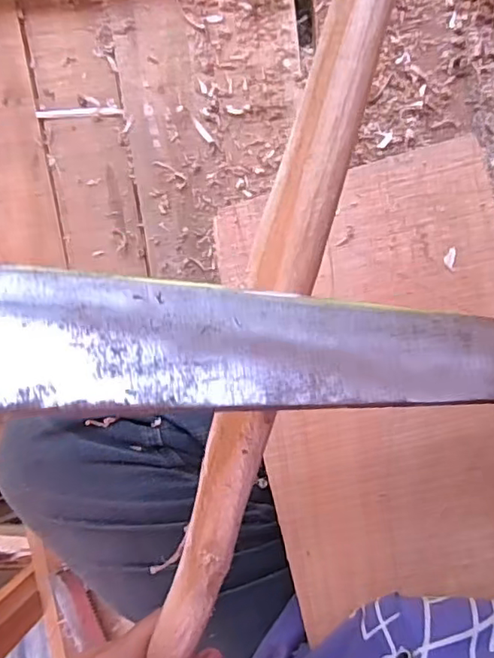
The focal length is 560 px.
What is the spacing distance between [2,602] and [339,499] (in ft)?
1.414

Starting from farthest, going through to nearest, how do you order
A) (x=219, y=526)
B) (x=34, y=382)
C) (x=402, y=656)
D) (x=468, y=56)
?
(x=468, y=56), (x=402, y=656), (x=219, y=526), (x=34, y=382)

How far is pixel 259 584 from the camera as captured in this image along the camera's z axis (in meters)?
0.416

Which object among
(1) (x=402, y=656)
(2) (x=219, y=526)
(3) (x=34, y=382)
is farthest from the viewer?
(1) (x=402, y=656)

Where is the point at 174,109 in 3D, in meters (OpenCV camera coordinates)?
(-0.069, -0.214, 0.581)

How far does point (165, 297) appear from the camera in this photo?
0.186 m

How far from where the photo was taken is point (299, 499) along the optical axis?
39.0cm

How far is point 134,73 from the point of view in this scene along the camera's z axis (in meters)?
0.583

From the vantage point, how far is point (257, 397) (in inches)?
7.22

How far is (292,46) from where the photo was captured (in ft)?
1.844

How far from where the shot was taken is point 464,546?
1.212 feet

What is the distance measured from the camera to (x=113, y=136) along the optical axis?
0.591 m

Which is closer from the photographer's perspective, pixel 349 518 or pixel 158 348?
pixel 158 348

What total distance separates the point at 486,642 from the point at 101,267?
0.485 m

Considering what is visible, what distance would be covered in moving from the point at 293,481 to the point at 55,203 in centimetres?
39.2

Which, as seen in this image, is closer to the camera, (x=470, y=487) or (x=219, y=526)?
(x=219, y=526)

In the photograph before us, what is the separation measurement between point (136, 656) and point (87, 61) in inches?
21.06

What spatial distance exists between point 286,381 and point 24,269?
8.8 centimetres

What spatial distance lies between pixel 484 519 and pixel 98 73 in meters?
0.536

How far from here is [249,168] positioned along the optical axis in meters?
0.577

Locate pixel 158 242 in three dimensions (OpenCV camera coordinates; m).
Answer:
(-0.090, -0.088, 0.596)

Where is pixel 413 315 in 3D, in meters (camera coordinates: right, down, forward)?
(0.066, -0.005, 0.220)

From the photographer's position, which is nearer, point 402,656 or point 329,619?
point 402,656
